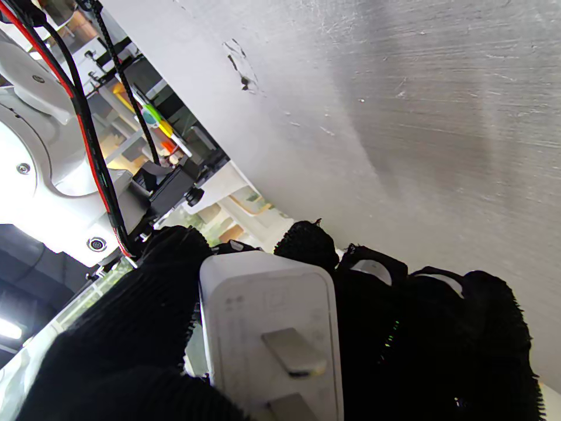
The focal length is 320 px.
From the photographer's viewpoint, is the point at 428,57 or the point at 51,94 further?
the point at 51,94

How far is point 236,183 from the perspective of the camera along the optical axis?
3.828 ft

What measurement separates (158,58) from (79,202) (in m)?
0.607

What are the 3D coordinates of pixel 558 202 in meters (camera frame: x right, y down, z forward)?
(0.160, -0.005, 0.175)

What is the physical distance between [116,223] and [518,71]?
0.253 metres

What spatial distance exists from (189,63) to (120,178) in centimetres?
38.7

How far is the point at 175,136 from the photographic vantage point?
216.1 cm

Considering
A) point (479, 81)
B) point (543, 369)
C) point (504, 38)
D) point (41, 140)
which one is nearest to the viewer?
point (504, 38)

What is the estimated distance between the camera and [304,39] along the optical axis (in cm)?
25.9

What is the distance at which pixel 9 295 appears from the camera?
10.521 ft

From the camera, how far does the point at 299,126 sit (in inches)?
15.70

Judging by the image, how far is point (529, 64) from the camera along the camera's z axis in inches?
5.40

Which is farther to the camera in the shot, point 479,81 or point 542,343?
point 542,343

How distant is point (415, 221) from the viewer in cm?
33.9

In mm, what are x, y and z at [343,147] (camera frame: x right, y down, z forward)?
(69, -67, 345)

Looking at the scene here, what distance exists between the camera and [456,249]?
1.023 feet

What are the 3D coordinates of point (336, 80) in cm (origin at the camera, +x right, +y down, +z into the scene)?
(4.7, -10.6, 26.4)

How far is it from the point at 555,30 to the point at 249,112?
42.6 centimetres

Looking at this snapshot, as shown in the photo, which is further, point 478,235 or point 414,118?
point 478,235

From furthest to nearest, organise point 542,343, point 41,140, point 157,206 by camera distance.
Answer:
point 542,343, point 157,206, point 41,140

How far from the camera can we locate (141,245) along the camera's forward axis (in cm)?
25.8

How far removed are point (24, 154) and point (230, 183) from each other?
3.238 feet

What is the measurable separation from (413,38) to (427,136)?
71 mm
